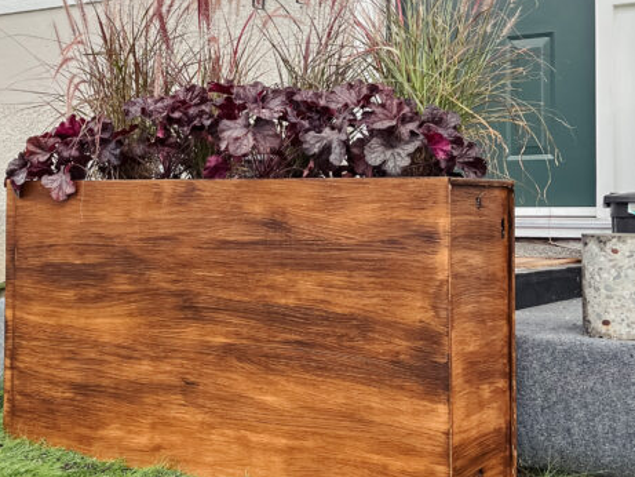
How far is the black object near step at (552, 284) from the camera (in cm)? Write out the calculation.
Opposite edges: (515, 290), (581, 283)
Actual size ≈ 18.0 cm
Apparent size = √((581 - 515)² + (290 - 283)²) = 66 px
Focal length ≈ 920 px
Distance = focal length × actual size / apparent size = 920 × 18.0 / 66 = 250.9 cm
